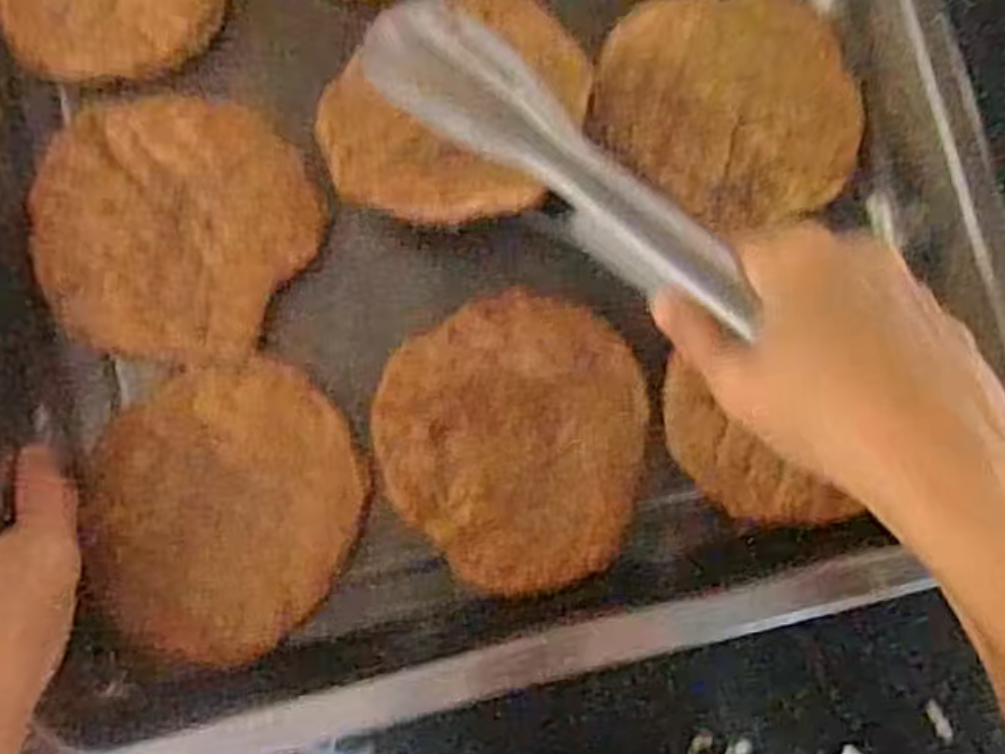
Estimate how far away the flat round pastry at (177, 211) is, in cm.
38.8
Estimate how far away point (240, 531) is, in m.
0.377
